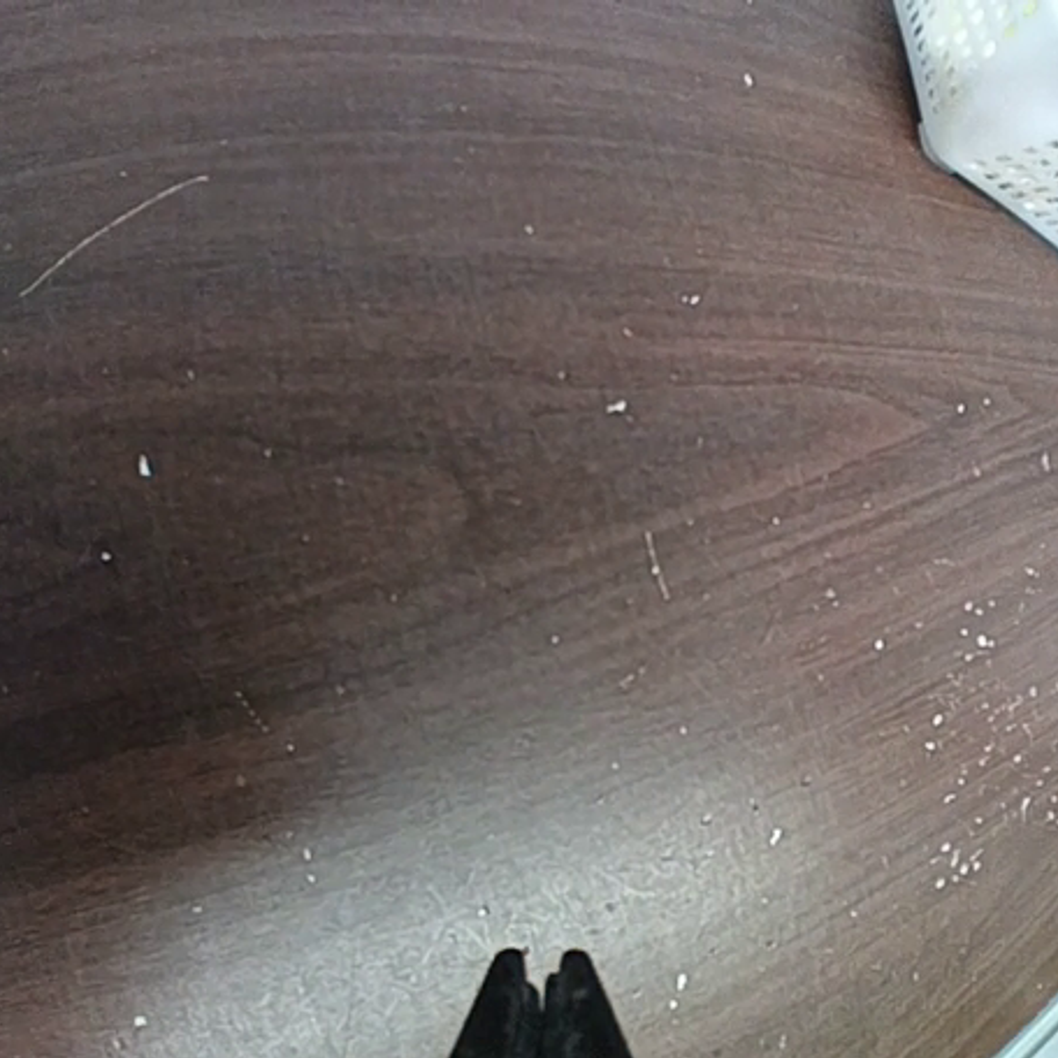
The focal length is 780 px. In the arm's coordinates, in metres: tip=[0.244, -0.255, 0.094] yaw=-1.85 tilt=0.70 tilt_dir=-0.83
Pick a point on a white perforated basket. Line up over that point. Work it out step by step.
White perforated basket: pixel (1026, 114)
Spot straight below the gripper: (390, 859)
Error right in the image ~ 0.215 m
Error up in the image ~ 0.255 m
Image right, in the arm's axes = (cos(yaw), sin(yaw)) = (cos(-1.85), sin(-1.85)) = (-0.276, -0.961)
Image up, in the arm's axes = (-sin(yaw), cos(yaw)) = (0.961, -0.276)
Move = error right * image right + error up * image up = 0.215 * (-0.276, -0.961) + 0.255 * (0.961, -0.276) = (0.186, -0.277) m
Target = tip + move = (0.244, -0.255) + (0.186, -0.277) = (0.430, -0.532) m
Length of the move = sqrt(0.186**2 + (-0.277)**2) = 0.334 m
Lined up to begin with (within 0.02 m)? 0.334 >= 0.02, so no
